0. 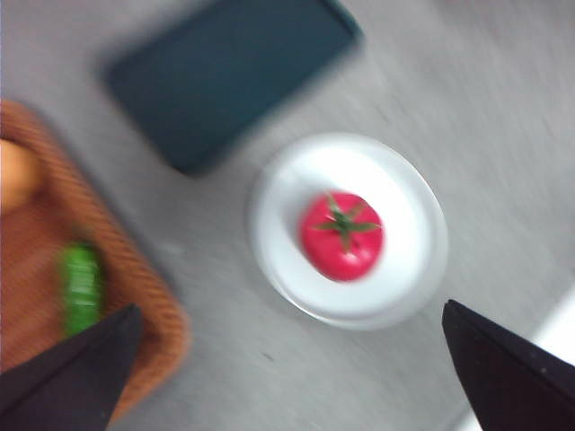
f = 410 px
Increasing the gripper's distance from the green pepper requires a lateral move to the right.
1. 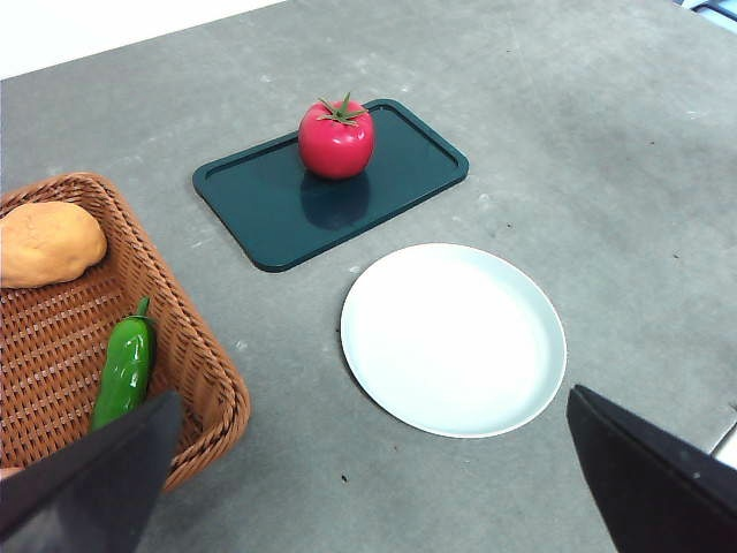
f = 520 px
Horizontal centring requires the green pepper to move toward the right.
